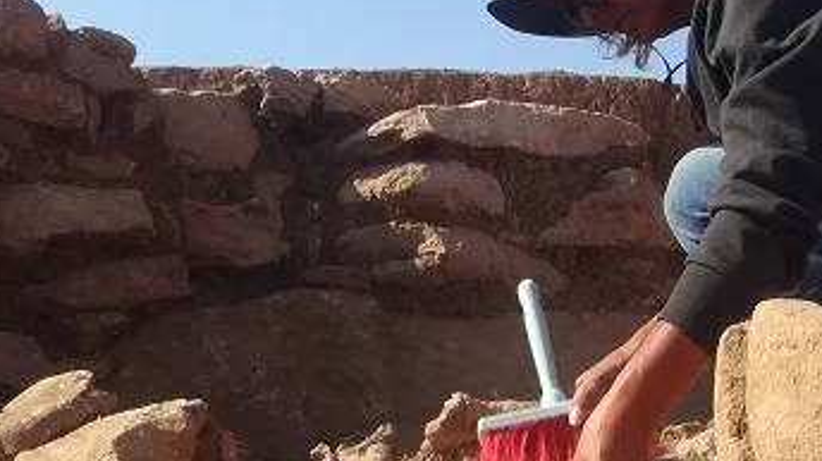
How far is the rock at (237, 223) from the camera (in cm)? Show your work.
Edge pixels: (178, 219), (284, 219)
Real size ≈ 29.4 cm
Size in pixels = 284 − 178 = 106 px
Focal length ≈ 1430 px
Depth = focal length × real size ÷ size in pixels = 1430 × 29.4 ÷ 106 = 396.6 cm
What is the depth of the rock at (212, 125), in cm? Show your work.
Edge pixels: (157, 130), (257, 130)
Real size ≈ 28.2 cm
Size in pixels = 257 − 157 = 100 px
Depth = focal length × real size ÷ size in pixels = 1430 × 28.2 ÷ 100 = 403.3 cm
